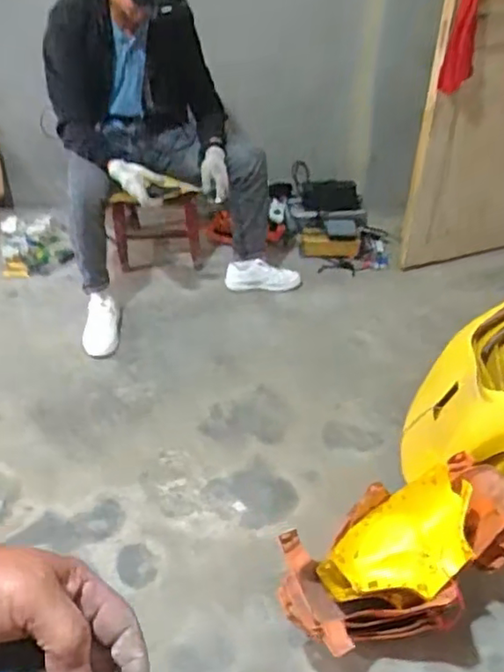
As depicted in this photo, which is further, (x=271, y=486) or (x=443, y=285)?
(x=443, y=285)

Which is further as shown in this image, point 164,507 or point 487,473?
point 164,507

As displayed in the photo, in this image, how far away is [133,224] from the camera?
7.090 ft

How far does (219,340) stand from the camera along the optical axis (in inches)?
74.88

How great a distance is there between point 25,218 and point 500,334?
1870mm

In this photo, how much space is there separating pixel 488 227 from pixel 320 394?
0.950 metres

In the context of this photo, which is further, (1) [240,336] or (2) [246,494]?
(1) [240,336]

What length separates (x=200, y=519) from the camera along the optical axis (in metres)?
1.397

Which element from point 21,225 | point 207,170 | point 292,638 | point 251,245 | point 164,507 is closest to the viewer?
point 292,638

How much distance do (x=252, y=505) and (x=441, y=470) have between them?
0.455m

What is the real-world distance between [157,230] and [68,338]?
1.921 ft

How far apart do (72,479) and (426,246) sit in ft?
4.487

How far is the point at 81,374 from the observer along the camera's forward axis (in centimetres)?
181.5

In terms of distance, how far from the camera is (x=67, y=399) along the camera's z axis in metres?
1.736

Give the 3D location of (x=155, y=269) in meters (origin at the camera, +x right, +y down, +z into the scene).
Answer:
(-0.346, -0.238, 2.202)

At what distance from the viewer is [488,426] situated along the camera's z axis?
119.9cm

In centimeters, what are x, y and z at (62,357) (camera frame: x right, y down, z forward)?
(-57.4, 6.7, 185.7)

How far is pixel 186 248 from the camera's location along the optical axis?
230.8 centimetres

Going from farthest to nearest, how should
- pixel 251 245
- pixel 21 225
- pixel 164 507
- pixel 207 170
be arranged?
pixel 21 225 → pixel 251 245 → pixel 207 170 → pixel 164 507

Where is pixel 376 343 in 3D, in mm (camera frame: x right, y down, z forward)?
(378, 24, 1855)

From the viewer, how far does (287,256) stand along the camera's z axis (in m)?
2.156

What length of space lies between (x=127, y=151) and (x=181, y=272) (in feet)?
1.456

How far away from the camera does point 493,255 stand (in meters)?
2.194
